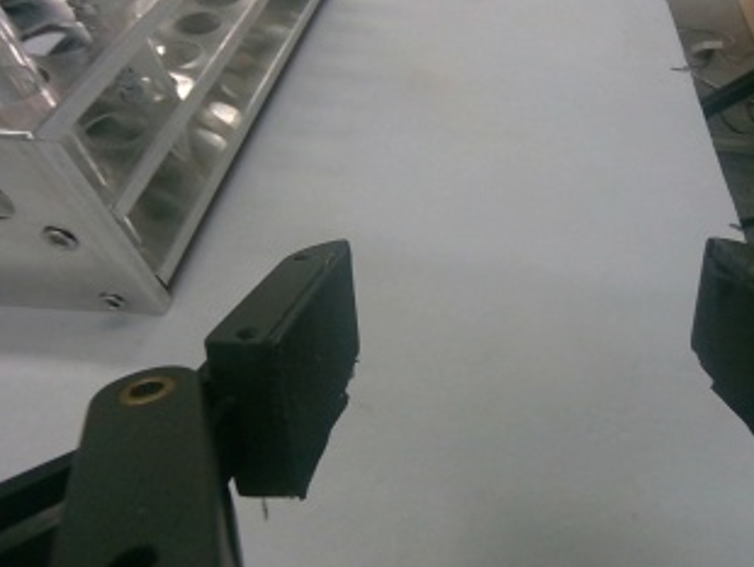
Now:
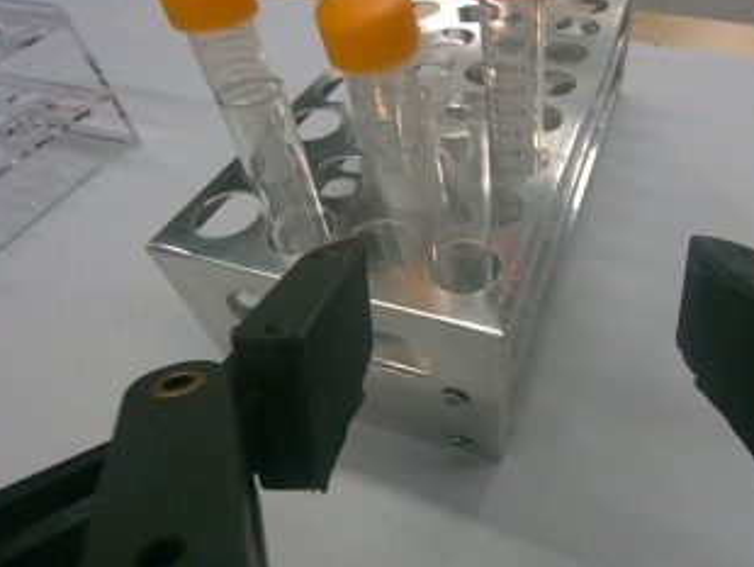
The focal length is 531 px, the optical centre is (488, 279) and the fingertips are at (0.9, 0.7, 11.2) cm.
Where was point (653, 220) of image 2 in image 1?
[350, 97]
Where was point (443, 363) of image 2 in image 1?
[10, 190]
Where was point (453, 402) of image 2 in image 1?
[61, 244]
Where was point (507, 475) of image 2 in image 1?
[169, 325]
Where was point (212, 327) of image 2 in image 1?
out of view
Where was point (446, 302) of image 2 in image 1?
out of view
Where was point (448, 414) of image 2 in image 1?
[75, 265]
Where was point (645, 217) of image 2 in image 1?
[343, 96]
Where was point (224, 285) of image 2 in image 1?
out of view
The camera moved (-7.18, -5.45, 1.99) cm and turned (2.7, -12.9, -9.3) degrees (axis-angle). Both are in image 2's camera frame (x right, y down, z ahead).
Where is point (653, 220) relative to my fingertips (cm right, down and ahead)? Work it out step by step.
Same point in image 1: (350, 97)
Lens distortion: small
Corrected for the turn = (350, 97) rotated by (-2.7, 12.9, 9.3) degrees = (501, 119)
Disparity in x = 501 - 653 = -152 px
Pixels from centre = 501 - 488 = 13 px
Depth = (focal length * move right - pixels from centre * move ahead) / disparity = (531 * (-7.18) - 13 * 1.99) / (-152) = (-3812.58 - 25.87) / (-152) = -3838.45 / (-152) = 25.3 cm
Right of the camera = (x - centre x) * depth / focal length = (653 - 488) * 25.3 / 531 = 7.9 cm
Down from the camera = (y - centre y) * depth / focal length = (220 - 279) * 25.3 / 531 = -2.8 cm
Offset = (right, down, depth) - fingertips = (7.9, -2.8, 25.3) - (0.9, 0.7, 11.2) = (7.0, -3.5, 14.1) cm
Between the fingers? no
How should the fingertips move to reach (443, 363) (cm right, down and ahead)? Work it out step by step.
Same point in image 1: (10, 190)
Lens distortion: small
Corrected for the turn = (10, 190) rotated by (-2.7, 12.9, 9.3) degrees = (210, 171)
Disparity in x = 210 - 443 = -233 px
Pixels from centre = 210 - 488 = -278 px
Depth = (focal length * move right - pixels from centre * move ahead) / disparity = (531 * (-7.18) - (-278) * 1.99) / (-233) = (-3812.58 - (-553.22)) / (-233) = -3259.36 / (-233) = 14.0 cm
Right of the camera = (x - centre x) * depth / focal length = (443 - 488) * 14.0 / 531 = -1.2 cm
Down from the camera = (y - centre y) * depth / focal length = (363 - 279) * 14.0 / 531 = 2.2 cm
Offset = (right, down, depth) - fingertips = (-1.2, 2.2, 14.0) - (0.9, 0.7, 11.2) = (-2.1, 1.5, 2.8) cm
Between the fingers? no
